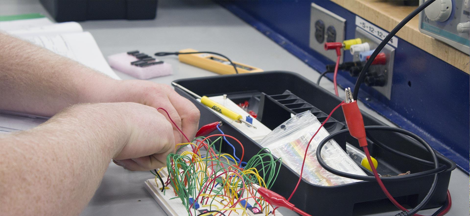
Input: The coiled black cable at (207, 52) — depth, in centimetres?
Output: Approximately 129.4 centimetres.
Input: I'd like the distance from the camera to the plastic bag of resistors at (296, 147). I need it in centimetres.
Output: Somewhere near 89.0 centimetres.
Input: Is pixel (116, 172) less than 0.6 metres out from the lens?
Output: no
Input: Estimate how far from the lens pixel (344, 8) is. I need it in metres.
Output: Roughly 1.208 metres.
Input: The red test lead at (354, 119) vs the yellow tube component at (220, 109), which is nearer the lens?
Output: The red test lead is nearer the lens.
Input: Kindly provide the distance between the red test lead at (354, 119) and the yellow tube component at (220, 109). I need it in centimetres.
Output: I'd say 23.7 centimetres.
